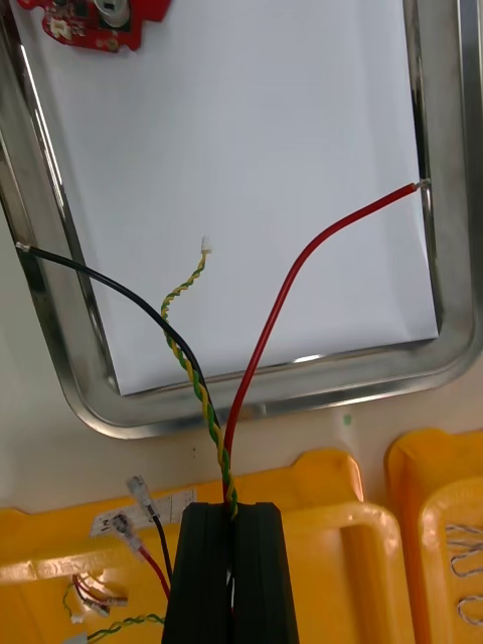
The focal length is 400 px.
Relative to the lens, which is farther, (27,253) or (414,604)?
(414,604)

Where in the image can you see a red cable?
(291, 272)

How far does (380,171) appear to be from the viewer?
0.768 ft

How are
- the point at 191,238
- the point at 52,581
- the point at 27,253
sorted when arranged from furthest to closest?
the point at 52,581 > the point at 191,238 > the point at 27,253

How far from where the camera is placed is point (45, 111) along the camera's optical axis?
9.02 inches

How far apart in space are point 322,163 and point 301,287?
0.244 ft

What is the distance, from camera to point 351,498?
224mm

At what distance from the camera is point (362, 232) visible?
9.56 inches

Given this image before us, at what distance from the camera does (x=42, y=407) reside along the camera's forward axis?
28.2cm

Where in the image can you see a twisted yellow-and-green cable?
[196, 371]

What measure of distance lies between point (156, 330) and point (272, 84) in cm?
16.2

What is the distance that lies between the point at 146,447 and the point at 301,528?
0.124 metres

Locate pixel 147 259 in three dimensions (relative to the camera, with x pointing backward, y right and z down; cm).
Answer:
(-24.9, -5.4, -3.9)

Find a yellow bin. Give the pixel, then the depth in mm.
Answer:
(331, 524), 221 mm

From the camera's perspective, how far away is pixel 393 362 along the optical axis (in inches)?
9.83

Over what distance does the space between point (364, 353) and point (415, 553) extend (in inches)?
4.88

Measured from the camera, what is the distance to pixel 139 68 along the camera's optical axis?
22.2 cm

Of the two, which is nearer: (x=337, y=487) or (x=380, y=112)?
(x=380, y=112)

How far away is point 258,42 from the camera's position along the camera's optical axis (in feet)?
0.715

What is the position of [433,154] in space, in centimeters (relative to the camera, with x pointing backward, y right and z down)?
(-22.6, 11.5, -9.6)

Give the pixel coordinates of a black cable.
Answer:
[111, 278]
